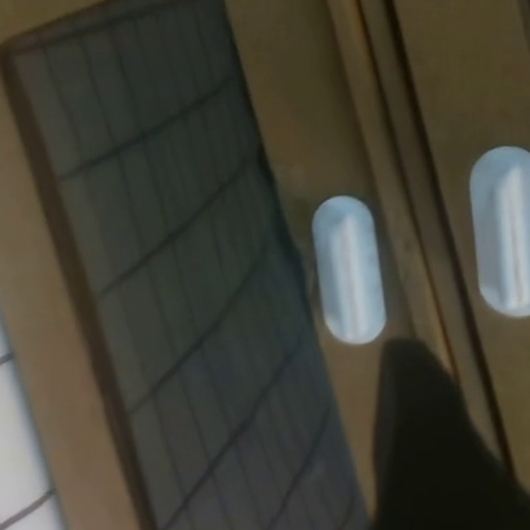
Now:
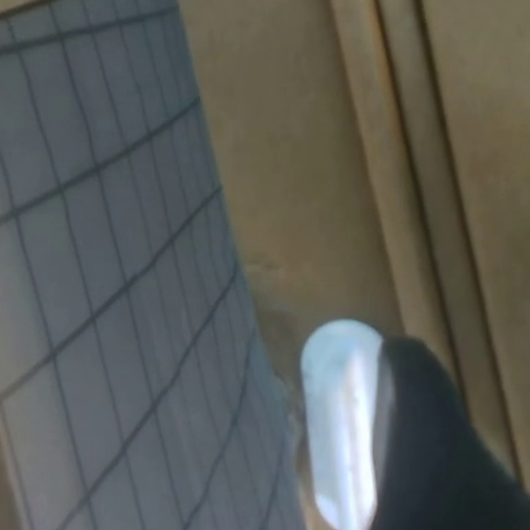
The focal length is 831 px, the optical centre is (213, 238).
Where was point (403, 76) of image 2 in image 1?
[372, 30]
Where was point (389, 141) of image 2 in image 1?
[364, 72]
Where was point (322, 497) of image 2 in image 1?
[328, 316]
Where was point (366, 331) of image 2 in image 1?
[354, 201]
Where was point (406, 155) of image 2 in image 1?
[375, 81]
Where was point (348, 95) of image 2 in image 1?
[337, 44]
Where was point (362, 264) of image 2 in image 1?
[350, 156]
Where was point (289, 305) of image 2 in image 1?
[303, 189]
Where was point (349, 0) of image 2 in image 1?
out of view
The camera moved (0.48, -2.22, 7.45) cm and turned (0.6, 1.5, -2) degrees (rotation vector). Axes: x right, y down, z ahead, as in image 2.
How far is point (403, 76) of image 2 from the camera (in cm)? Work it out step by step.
In image 1: (372, 30)
Lens distortion: small
Without the rotation = (372, 30) rotated by (-0.6, -1.5, 2) degrees = (356, 45)
Disparity in x = 356 - 403 = -47 px
Pixels from centre = 356 - 213 = 143 px
Depth = (focal length × move right - pixels from centre × move ahead) / disparity = (831 × 0.48 - 143 × 7.45) / (-47) = (398.88 - 1065.35) / (-47) = -666.47 / (-47) = 14.2 cm
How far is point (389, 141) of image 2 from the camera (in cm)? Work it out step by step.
In image 1: (364, 72)
Lens distortion: small
Without the rotation = (364, 72) rotated by (-0.6, -1.5, 2) degrees = (347, 87)
Disparity in y = 87 - 141 = -54 px
Pixels from centre = 87 - 238 = -151 px
Depth = (focal length × move down - pixels from centre × move ahead) / disparity = (831 × (-2.22) - (-151) × 7.45) / (-54) = (-1844.82 - (-1124.95)) / (-54) = -719.87 / (-54) = 13.3 cm
